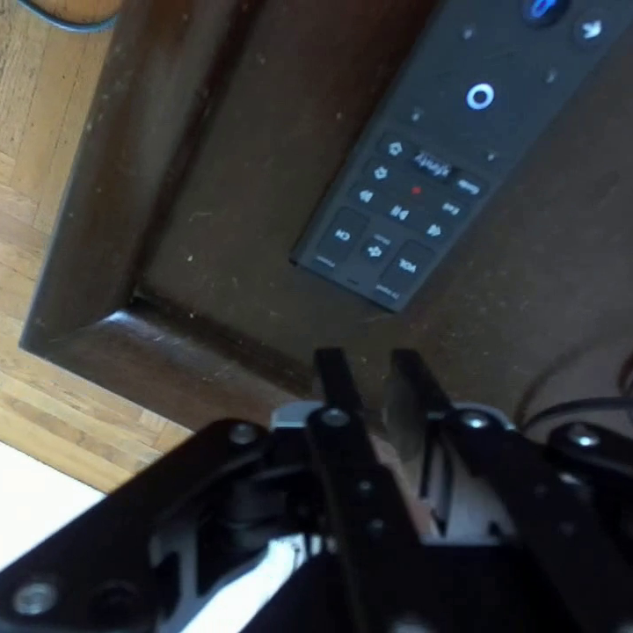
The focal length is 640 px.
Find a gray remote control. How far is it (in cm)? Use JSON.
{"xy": [446, 140], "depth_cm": 19.3}
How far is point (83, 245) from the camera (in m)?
0.235
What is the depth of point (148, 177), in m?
0.229
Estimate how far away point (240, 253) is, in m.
0.255
